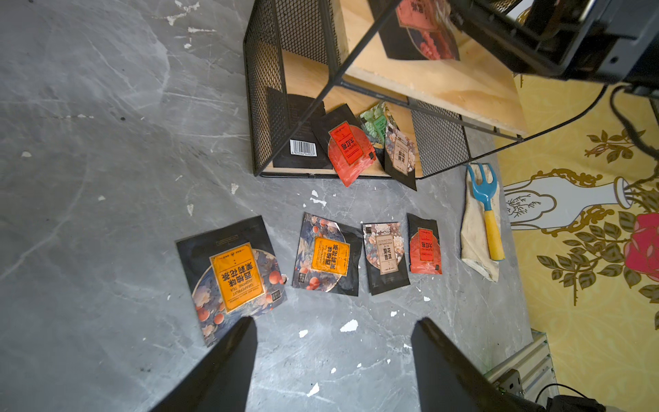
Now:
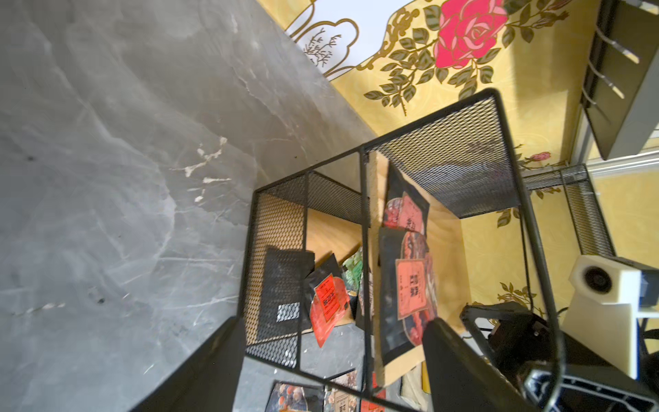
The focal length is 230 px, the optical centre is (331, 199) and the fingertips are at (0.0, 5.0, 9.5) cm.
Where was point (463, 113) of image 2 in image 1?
out of view
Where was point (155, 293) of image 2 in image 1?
[167, 120]
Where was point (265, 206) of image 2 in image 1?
[255, 52]
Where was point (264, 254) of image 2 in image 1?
[265, 95]
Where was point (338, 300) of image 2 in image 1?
[360, 148]
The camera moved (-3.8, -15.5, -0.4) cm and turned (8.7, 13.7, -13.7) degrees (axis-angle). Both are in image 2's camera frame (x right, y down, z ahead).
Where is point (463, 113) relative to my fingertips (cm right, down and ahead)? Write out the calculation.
Match in image 1: out of view, so can't triangulate
Estimated depth: about 14.8 cm
Right of the camera: about 8.5 cm
Down from the camera: about -5.2 cm
Offset = (right, down, depth) - fingertips = (8.5, -5.2, 14.8) - (0.0, 5.0, 9.5) = (8.5, -10.2, 5.3) cm
If I closed now, would that point be between the fingertips? no
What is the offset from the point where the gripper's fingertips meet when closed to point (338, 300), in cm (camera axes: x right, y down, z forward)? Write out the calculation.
Match in image 1: (360, 148)
Lens distortion: small, but non-square pixels can throw off triangulation
Estimated depth: about 33.8 cm
Right of the camera: about 1.1 cm
Down from the camera: about 13.9 cm
Offset = (right, down, depth) - fingertips = (1.1, 13.9, 33.8) - (0.0, 5.0, 9.5) = (1.1, 8.9, 24.3) cm
If I closed now, would that point be between the fingertips? no
